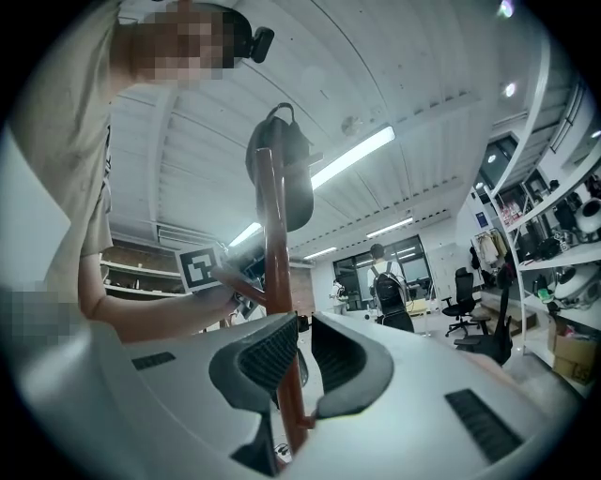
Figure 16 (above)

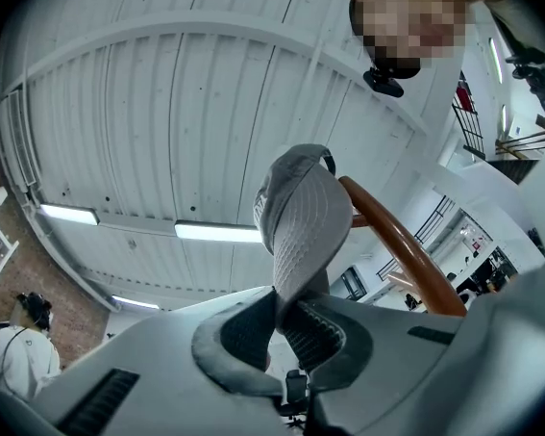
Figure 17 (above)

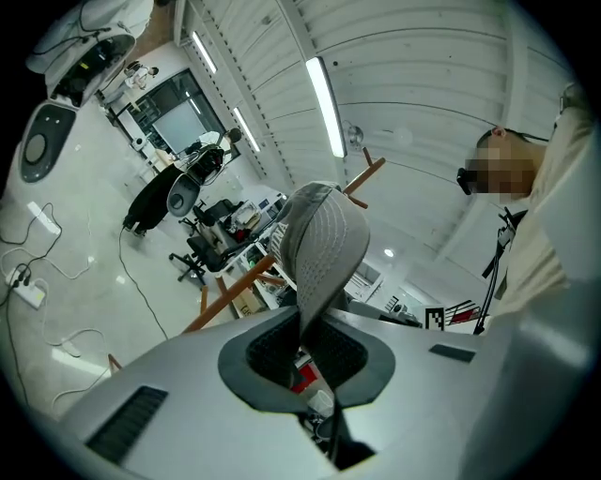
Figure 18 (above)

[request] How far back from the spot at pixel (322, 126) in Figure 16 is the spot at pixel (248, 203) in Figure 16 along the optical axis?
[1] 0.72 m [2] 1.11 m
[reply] [2] 1.11 m
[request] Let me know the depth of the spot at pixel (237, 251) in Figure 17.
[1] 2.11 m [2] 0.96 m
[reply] [1] 2.11 m
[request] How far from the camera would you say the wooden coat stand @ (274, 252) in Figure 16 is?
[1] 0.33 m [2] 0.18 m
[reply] [2] 0.18 m
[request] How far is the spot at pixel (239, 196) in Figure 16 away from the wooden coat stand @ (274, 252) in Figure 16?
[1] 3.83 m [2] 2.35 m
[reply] [2] 2.35 m
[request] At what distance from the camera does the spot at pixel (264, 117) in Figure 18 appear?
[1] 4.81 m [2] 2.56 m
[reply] [2] 2.56 m
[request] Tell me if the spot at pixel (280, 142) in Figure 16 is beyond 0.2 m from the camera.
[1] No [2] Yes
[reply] [2] Yes
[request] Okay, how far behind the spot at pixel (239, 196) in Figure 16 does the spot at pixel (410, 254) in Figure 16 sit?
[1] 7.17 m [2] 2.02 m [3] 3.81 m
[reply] [2] 2.02 m
